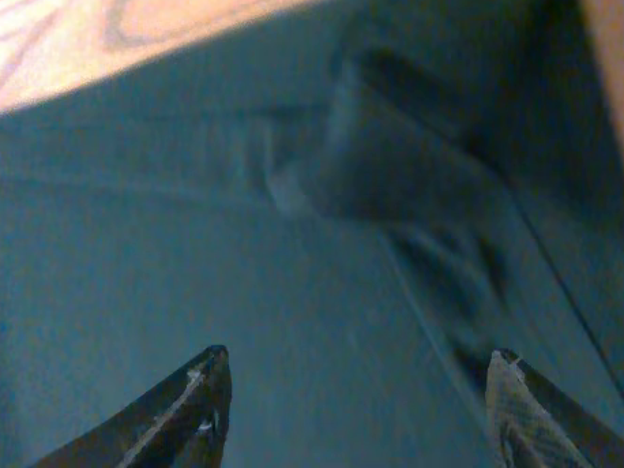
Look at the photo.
| hand lateral shift for the cloth at (x=264, y=203) | 0.042 meters left |
| range to the cloth at (x=264, y=203) | 0.193 meters |
